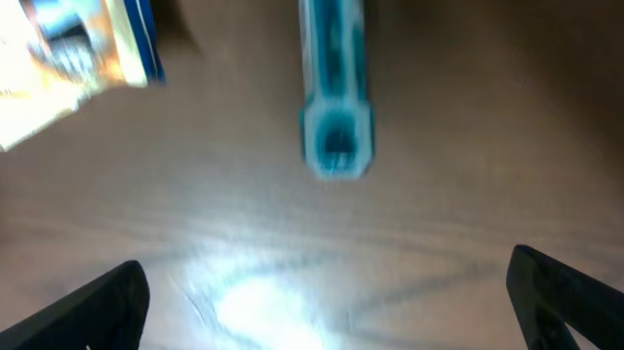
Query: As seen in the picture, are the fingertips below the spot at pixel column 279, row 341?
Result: no
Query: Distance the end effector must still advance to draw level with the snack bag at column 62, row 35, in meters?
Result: 0.110
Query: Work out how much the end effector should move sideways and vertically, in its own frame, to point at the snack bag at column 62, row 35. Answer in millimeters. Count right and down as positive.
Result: [-126, -53]
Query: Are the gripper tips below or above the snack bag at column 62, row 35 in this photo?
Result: below
